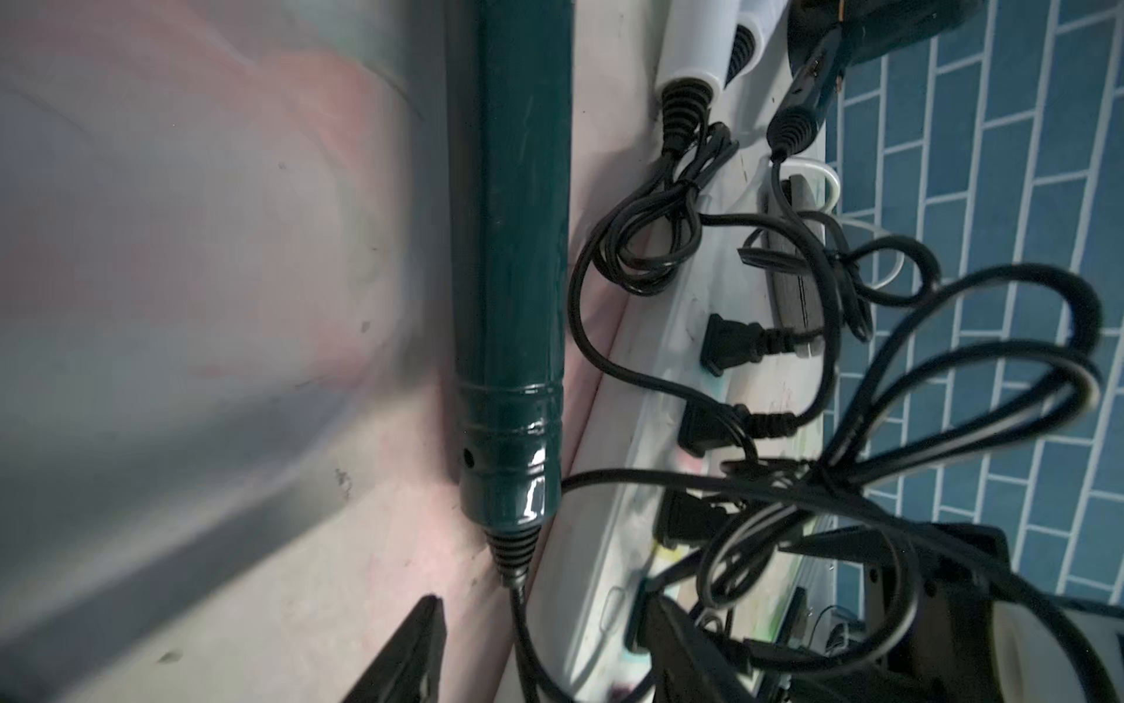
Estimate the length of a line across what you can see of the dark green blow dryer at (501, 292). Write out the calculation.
Actual size ≈ 3.3 cm
Edge pixels: (452, 292), (564, 292)
Apparent size = 564 − 452 = 112 px
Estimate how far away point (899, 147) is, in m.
0.467
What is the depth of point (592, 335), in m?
0.181
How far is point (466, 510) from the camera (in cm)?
12.8
